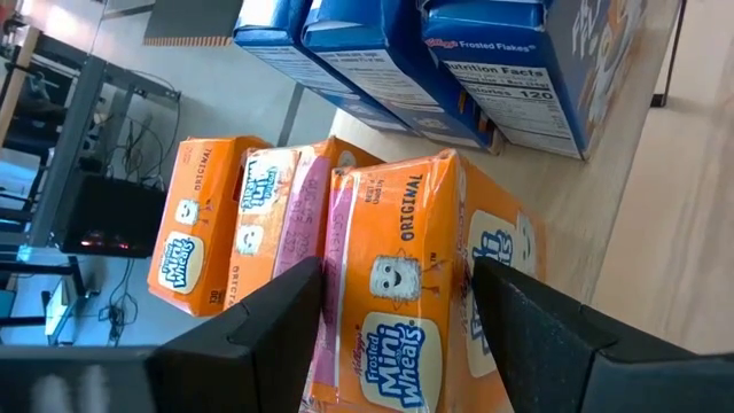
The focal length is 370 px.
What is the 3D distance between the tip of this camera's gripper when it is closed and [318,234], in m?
0.03

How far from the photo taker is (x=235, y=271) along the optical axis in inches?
4.90

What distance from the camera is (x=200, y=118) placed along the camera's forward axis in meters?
2.47

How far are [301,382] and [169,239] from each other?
96 mm

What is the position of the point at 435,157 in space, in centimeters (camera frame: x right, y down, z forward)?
(1.7, -1.3, 9.7)

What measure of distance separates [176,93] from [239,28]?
3.00 meters

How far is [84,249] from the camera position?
2207 mm

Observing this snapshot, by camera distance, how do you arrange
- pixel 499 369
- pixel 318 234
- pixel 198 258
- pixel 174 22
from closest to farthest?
pixel 499 369 < pixel 318 234 < pixel 198 258 < pixel 174 22

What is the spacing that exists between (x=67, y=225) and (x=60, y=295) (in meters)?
1.16

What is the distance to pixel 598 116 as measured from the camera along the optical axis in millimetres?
160

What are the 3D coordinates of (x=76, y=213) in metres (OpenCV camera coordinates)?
(-1.708, 0.025, 2.143)

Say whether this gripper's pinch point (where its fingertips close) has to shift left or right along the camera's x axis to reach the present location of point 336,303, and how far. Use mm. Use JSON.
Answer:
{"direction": "left", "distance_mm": 19}

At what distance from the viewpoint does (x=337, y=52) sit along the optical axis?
129 mm

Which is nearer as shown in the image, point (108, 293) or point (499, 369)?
point (499, 369)

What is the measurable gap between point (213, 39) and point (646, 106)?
9.556ft

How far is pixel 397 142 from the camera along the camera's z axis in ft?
0.81

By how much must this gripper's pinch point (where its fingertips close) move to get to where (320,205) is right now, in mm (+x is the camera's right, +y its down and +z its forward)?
(-25, -20, 2)

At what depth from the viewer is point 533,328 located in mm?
75

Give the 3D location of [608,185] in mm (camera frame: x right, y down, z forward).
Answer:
(114, -12, 176)

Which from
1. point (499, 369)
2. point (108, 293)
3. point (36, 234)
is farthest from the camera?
point (108, 293)

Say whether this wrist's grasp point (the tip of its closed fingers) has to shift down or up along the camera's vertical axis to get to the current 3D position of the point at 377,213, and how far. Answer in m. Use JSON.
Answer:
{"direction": "up", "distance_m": 0.018}

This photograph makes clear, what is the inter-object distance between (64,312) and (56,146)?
135.3 cm

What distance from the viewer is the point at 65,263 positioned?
299.1 centimetres

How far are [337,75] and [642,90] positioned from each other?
0.14 metres

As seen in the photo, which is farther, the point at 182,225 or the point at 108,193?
the point at 108,193

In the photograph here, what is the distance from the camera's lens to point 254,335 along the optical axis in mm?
62

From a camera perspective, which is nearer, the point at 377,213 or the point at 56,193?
the point at 377,213
